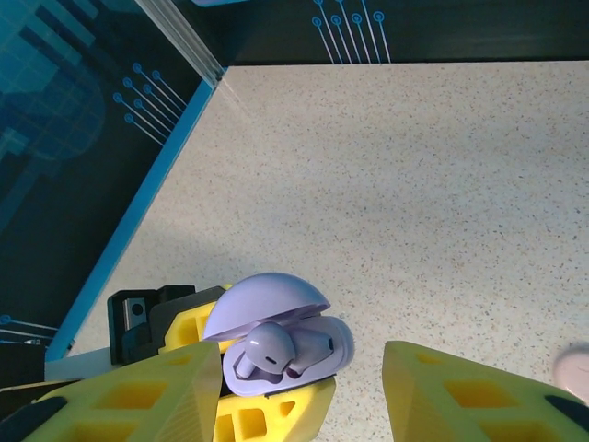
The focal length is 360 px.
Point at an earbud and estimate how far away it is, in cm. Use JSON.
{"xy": [274, 350], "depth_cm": 11.4}
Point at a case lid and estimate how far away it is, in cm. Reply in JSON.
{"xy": [282, 298], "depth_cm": 11.8}
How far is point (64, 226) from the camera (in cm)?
67.0
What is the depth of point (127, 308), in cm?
17.5
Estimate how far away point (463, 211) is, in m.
0.451
